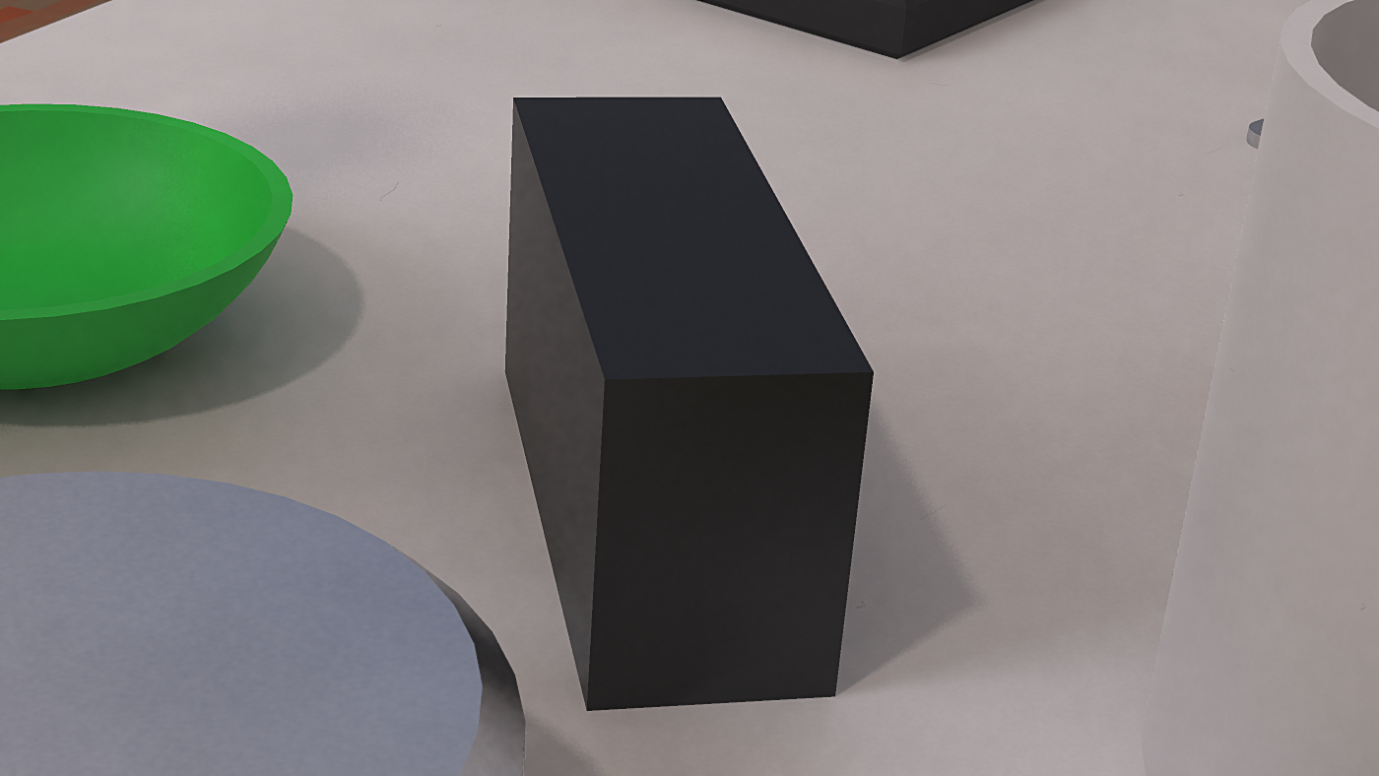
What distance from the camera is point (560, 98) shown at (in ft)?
1.009

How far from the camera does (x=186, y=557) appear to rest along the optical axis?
21.3cm

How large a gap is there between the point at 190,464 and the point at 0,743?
0.114 metres

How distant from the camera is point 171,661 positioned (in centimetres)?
19.8

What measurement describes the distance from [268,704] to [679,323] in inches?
2.90

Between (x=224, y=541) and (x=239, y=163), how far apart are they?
0.135m

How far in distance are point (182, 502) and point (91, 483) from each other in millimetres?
10

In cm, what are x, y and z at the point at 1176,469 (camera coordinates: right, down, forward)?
(7.0, 1.2, 31.4)

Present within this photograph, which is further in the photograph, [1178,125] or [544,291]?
[1178,125]

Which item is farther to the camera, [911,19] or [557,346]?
[911,19]

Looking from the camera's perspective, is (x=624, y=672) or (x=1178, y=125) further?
(x=1178, y=125)

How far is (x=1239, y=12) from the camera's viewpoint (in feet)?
1.679

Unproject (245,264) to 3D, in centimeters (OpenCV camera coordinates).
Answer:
(-6.2, -1.7, 30.6)

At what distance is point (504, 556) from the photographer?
0.924 ft

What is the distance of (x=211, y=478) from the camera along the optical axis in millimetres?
294

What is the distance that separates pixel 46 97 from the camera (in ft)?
1.356

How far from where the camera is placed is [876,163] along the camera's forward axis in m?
0.412

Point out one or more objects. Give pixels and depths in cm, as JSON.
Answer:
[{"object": "block", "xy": [680, 405], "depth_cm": 23.7}]
